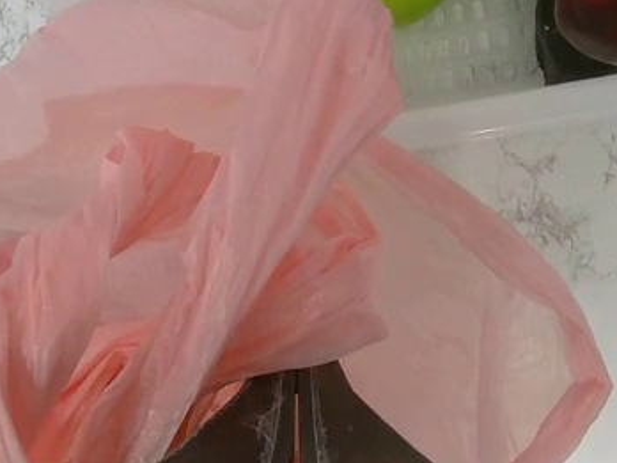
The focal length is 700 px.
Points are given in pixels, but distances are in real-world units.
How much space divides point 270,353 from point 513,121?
0.150m

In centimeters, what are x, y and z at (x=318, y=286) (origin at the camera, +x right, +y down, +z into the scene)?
(0.2, 0.9, 11.1)

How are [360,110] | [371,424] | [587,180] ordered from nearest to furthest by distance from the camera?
[371,424] → [360,110] → [587,180]

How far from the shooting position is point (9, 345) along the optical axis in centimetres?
11.3

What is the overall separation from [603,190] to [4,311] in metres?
0.281

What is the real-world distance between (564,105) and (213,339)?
0.170 m

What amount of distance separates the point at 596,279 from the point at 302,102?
0.248 meters

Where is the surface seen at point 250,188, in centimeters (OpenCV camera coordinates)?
(-0.9, -0.6, 10.3)

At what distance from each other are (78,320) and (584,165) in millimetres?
272

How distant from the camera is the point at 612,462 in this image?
0.306 m

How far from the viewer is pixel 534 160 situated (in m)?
0.329

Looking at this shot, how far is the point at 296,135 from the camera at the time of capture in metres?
0.109

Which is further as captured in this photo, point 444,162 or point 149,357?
point 444,162

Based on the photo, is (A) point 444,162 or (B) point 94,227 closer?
(B) point 94,227

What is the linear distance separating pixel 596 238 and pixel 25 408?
0.274 meters

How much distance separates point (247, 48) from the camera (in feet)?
0.439

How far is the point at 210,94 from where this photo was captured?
5.24 inches

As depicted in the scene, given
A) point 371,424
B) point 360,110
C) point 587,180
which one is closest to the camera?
point 371,424

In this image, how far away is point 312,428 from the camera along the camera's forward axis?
3.74 inches

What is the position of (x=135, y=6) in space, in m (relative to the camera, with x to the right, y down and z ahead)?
(-0.036, -0.046, 0.144)

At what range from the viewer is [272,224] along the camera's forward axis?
0.103 meters

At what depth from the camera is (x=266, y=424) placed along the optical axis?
0.308ft
